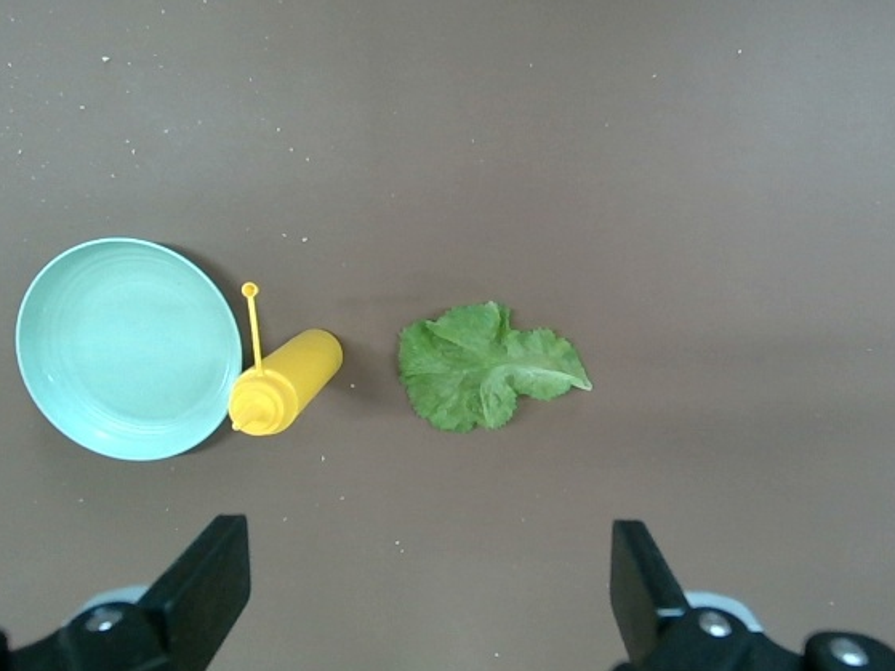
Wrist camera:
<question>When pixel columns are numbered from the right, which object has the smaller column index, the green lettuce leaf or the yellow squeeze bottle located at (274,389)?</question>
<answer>the green lettuce leaf</answer>
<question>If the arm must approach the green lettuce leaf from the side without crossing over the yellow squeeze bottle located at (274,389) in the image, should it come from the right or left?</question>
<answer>right</answer>
